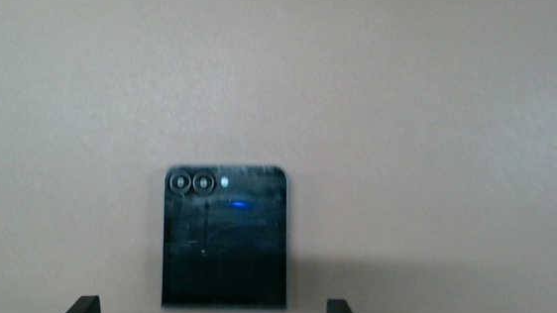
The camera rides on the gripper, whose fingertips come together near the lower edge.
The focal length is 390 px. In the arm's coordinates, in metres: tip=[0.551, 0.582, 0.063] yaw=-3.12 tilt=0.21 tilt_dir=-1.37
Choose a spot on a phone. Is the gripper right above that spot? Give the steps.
Phone: pixel (225, 251)
Where the gripper would land: (226, 281)
Offset right in the picture ≈ -0.001 m
Offset up in the picture ≈ 0.017 m
Picture right, in the arm's axes = (cos(yaw), sin(yaw)) = (cos(-3.12), sin(-3.12)) = (-1.000, -0.022)
Picture up, in the arm's axes = (-sin(yaw), cos(yaw)) = (0.022, -1.000)
Move = offset right * picture right + offset up * picture up = -0.001 * (-1.000, -0.022) + 0.017 * (0.022, -1.000) = (0.001, -0.017) m
Goal = tip + move = (0.551, 0.582) + (0.001, -0.017) = (0.552, 0.565) m
Length of the move = sqrt(0.001^2 + (-0.017)^2) = 0.017 m
Lined up (within 0.02 m)? 0.017 < 0.02, so yes
